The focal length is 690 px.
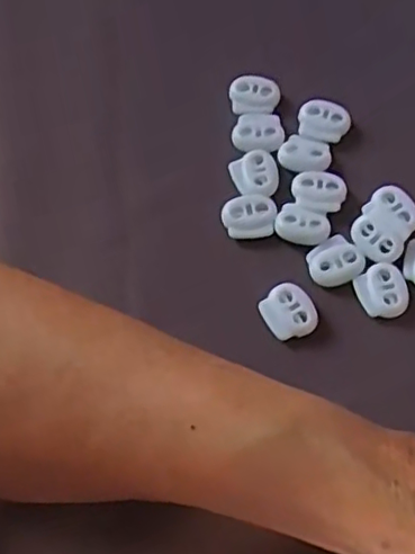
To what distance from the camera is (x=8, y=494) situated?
0.750 feet

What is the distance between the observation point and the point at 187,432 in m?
0.192

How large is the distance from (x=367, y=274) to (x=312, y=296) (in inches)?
0.94

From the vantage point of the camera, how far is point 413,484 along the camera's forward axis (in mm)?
176

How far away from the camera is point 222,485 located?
190 mm

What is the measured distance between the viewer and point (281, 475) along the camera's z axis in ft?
0.603

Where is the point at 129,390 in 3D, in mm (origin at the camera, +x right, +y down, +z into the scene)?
(-23, 33, 200)

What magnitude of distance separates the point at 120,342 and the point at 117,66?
17.2 cm

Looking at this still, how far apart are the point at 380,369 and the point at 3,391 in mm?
139

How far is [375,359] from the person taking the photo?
263 millimetres

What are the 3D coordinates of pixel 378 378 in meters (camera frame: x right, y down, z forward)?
(0.065, 0.039, 0.260)

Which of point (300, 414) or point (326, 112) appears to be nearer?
point (300, 414)

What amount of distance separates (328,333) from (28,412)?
0.398 feet

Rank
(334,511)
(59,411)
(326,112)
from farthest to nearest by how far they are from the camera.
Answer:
(326,112), (59,411), (334,511)

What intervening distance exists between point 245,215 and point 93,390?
11.5 cm

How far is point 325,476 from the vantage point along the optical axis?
18.0 cm

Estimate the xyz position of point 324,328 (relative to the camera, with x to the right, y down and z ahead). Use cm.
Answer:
(4.6, 2.0, 26.9)

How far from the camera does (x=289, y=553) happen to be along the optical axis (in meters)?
0.226

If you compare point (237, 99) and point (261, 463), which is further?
point (237, 99)

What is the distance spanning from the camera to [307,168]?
0.976ft

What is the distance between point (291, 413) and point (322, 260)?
0.101 meters

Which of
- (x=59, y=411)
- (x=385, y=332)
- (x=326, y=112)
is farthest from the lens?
(x=326, y=112)
